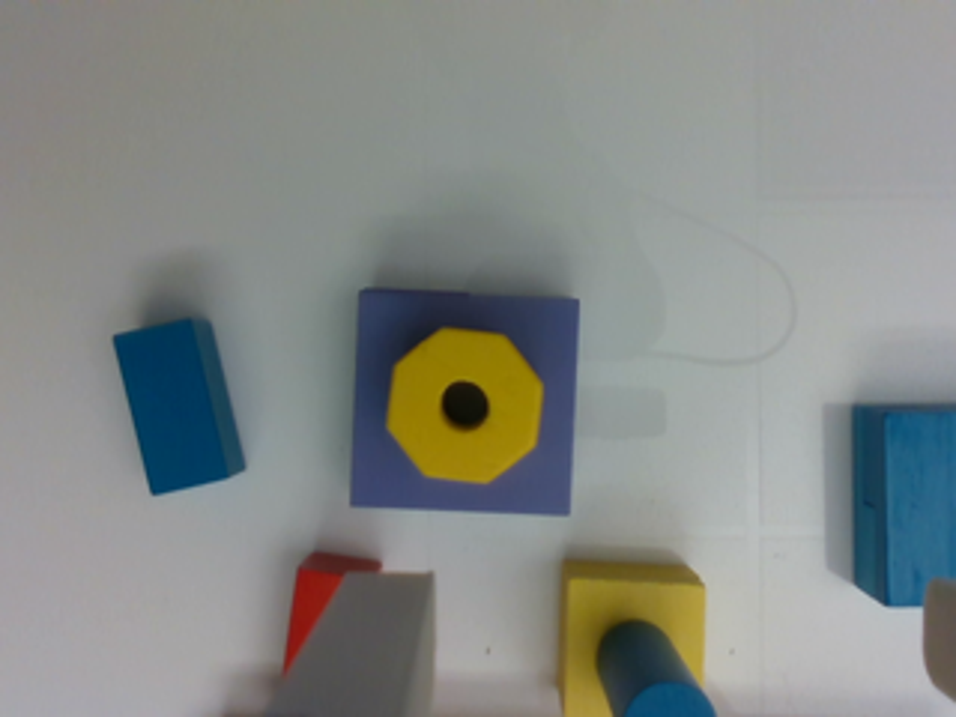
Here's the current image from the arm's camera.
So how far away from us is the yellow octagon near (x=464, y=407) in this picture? About 0.321 m.
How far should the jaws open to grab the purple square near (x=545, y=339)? About 0.079 m.
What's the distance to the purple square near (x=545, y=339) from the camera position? About 0.331 m.
